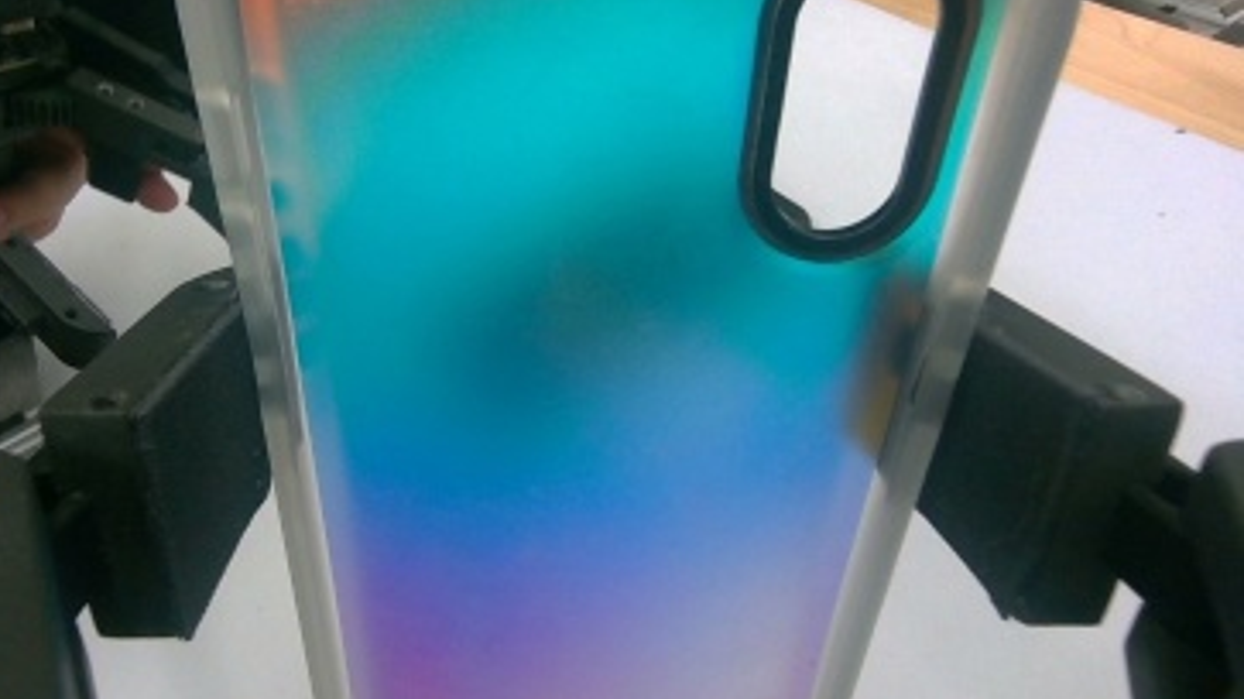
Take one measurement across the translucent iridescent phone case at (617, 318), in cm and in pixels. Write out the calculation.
Physical size ≈ 7.6 cm
Edge pixels: (251, 318), (971, 318)
Size in the image = 971 − 251 = 720 px
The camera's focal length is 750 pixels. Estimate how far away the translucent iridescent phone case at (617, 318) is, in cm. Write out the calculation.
Distance = focal length × physical size ÷ size in the image = 750 × 7.6 ÷ 720 = 7.9 cm
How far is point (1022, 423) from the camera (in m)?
0.074
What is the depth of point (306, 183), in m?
0.073
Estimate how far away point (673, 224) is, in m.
0.072
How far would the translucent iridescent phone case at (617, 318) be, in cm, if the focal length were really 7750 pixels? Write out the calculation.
Distance = focal length × physical size ÷ size in the image = 7750 × 7.6 ÷ 720 = 81.8 cm
